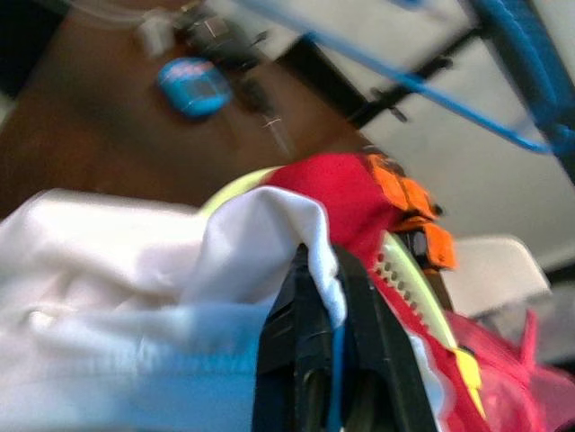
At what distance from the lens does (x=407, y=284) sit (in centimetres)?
32.0

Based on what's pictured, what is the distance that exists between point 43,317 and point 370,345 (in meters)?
0.11

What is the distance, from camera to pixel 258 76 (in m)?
0.52

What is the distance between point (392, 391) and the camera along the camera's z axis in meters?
0.06

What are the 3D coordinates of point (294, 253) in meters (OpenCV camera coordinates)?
(0.002, 0.012, 0.099)

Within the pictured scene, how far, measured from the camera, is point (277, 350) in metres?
0.07

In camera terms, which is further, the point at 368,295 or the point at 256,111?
the point at 256,111

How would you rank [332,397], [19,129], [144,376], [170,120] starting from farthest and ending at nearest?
[170,120], [19,129], [144,376], [332,397]

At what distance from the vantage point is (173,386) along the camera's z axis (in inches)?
3.97

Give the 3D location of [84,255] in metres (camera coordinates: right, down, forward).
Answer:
(-0.068, 0.015, 0.121)

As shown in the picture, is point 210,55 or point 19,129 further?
point 210,55

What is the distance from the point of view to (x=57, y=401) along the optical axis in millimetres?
103

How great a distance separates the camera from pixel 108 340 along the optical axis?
0.366 ft

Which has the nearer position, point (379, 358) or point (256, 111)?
point (379, 358)

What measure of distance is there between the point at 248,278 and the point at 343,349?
45 millimetres

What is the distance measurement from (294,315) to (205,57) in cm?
42.3

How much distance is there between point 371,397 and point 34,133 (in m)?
0.27

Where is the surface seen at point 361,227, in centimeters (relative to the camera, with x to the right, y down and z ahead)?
(3.1, 0.7, 14.8)

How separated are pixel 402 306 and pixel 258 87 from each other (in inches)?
13.66

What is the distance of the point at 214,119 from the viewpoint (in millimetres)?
403

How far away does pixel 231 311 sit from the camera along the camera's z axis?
0.11 metres

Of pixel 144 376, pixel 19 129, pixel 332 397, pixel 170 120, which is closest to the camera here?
pixel 332 397

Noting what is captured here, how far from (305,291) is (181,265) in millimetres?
61
